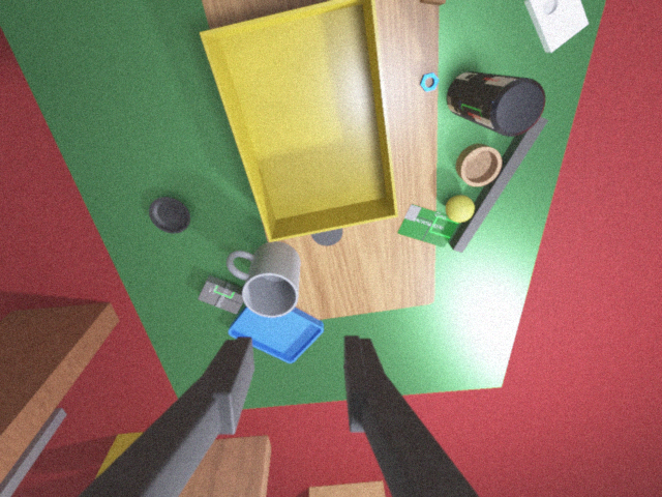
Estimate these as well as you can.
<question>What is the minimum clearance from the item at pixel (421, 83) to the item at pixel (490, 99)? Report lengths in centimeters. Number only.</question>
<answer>1.8</answer>
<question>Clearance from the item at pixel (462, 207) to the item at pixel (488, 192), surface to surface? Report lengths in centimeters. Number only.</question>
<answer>0.8</answer>
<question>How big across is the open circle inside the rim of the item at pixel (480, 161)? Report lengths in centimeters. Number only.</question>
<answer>4.6</answer>
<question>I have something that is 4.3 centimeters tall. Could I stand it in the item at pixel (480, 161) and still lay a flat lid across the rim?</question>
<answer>Nope</answer>
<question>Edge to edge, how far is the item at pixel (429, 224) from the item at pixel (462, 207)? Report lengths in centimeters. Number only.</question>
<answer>0.8</answer>
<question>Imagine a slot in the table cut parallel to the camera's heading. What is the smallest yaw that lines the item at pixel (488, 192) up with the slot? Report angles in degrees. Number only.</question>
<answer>25</answer>
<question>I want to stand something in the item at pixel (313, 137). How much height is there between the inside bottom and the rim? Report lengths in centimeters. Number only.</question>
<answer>6.5</answer>
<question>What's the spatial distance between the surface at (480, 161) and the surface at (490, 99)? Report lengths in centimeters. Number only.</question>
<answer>16.7</answer>
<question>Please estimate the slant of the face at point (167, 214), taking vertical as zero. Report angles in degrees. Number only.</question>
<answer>90</answer>
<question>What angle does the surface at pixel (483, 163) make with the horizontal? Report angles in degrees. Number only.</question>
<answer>1</answer>
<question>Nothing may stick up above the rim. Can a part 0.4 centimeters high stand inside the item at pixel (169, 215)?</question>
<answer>Yep</answer>
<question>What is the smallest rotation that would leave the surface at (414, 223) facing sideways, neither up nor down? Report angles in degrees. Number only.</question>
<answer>90</answer>
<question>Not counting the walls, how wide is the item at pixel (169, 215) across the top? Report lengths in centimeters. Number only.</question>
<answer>5.2</answer>
